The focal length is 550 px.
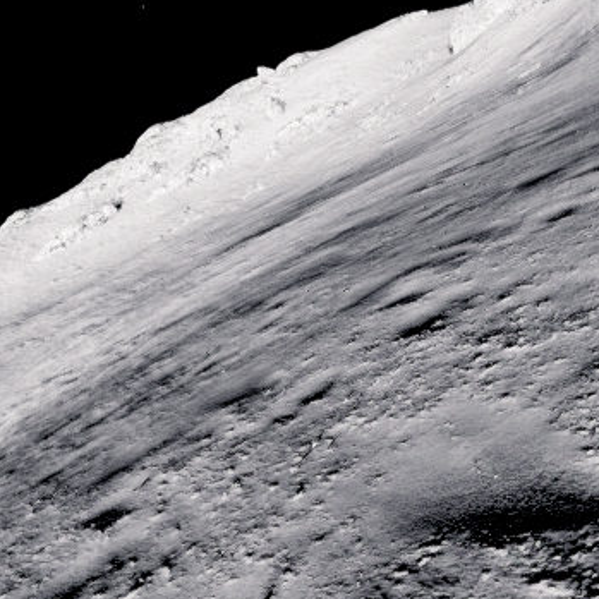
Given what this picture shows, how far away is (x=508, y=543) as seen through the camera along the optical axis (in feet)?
9.47

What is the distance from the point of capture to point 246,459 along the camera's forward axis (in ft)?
16.8

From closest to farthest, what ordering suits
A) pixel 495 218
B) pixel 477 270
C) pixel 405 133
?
pixel 477 270
pixel 495 218
pixel 405 133

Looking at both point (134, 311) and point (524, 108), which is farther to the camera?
point (134, 311)

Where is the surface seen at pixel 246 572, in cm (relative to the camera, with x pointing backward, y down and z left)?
(-361, 167, 35)

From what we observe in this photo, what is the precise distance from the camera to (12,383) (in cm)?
3040

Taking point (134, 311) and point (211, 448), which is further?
point (134, 311)

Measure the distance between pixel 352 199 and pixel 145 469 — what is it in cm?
1755

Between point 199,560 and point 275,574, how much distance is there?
30.3 inches

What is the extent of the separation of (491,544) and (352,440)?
67.2 inches

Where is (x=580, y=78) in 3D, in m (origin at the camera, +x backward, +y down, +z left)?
(-24.79, -10.09, -12.61)

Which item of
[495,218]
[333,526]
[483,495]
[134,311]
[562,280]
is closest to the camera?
[483,495]

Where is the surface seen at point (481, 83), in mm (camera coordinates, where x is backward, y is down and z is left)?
(-42269, -16999, -14048)

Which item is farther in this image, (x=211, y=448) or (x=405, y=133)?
(x=405, y=133)

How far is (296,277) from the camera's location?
12457 mm

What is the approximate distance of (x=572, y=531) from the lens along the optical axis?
9.18ft

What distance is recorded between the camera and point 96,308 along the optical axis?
37754mm

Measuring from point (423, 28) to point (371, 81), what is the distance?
13790 mm

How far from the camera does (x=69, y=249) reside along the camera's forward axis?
215 feet

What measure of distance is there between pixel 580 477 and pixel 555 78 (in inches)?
1262

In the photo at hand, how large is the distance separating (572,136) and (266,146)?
53922 millimetres

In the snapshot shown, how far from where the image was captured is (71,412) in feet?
42.9

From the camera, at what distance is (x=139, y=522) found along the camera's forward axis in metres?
4.97
